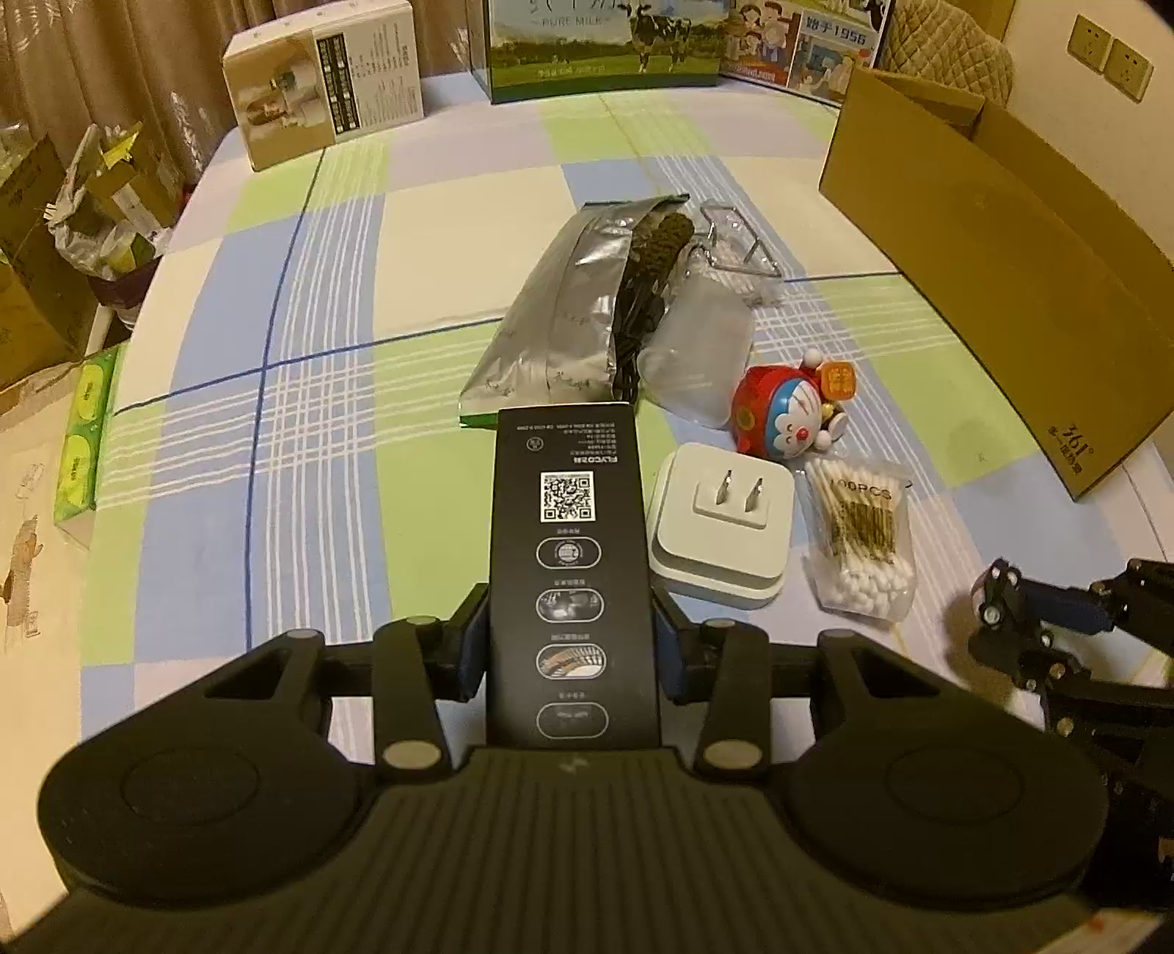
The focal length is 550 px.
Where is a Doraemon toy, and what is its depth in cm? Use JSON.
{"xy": [789, 412], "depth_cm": 23.0}
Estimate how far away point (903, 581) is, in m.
0.20
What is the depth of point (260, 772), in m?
0.05
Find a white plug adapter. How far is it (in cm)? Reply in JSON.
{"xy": [723, 529], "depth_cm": 21.3}
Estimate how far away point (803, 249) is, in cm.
35.8
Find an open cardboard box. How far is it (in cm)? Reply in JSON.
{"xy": [1013, 243], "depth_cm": 24.0}
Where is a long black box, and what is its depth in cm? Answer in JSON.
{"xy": [569, 558], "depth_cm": 14.6}
